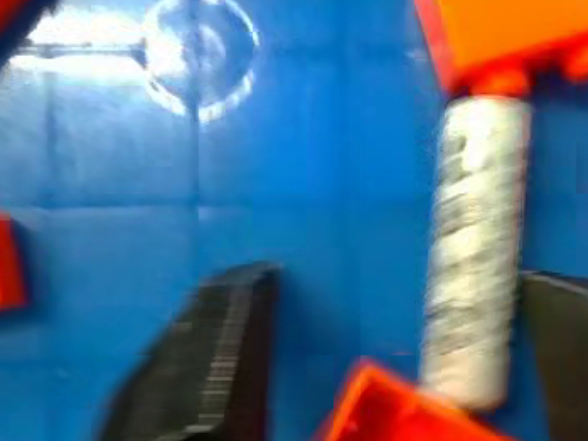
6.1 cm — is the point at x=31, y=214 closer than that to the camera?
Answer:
Nope
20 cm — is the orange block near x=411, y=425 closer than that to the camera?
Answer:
Yep
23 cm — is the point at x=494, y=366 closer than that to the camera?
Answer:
Yep
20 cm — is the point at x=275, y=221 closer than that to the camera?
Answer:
Yep
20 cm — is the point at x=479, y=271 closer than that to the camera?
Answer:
Yep
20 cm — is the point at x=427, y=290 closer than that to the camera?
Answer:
Yep
